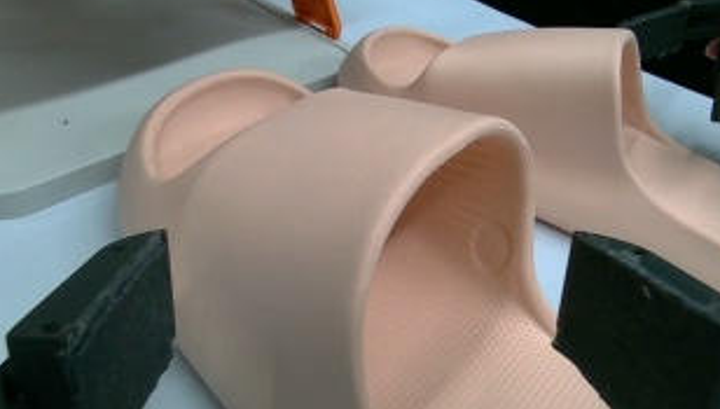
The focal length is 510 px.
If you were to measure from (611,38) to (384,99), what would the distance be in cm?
13.0

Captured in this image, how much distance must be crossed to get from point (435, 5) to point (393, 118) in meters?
0.376

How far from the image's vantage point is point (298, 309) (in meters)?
0.112

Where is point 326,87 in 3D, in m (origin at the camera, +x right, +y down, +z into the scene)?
(-0.021, -0.068, 0.301)

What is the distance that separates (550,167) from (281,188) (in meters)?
0.155

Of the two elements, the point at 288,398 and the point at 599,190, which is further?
the point at 599,190

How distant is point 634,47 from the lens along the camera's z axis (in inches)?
10.45

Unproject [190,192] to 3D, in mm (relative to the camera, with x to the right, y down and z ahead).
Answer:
(-49, -3, 144)

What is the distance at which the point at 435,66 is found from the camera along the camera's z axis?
240 mm

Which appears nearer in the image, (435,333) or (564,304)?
(564,304)

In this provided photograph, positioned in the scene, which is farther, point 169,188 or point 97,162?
point 97,162

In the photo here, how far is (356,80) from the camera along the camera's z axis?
0.262 meters

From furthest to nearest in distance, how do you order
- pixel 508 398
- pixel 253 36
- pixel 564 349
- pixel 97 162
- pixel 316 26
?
pixel 316 26
pixel 253 36
pixel 97 162
pixel 508 398
pixel 564 349

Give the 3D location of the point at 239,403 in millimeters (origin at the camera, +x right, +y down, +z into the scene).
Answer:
(-31, 51, 126)

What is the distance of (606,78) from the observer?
22.0cm

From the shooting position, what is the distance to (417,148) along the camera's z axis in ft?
0.399

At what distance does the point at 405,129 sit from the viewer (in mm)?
130

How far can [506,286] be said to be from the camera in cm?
16.3

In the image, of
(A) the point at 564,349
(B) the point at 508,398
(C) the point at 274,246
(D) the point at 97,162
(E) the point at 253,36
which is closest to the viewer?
(A) the point at 564,349

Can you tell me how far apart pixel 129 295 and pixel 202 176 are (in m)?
0.073

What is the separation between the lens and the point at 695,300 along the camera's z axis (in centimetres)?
7.3

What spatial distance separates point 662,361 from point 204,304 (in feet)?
0.331

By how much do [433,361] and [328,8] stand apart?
25.6cm
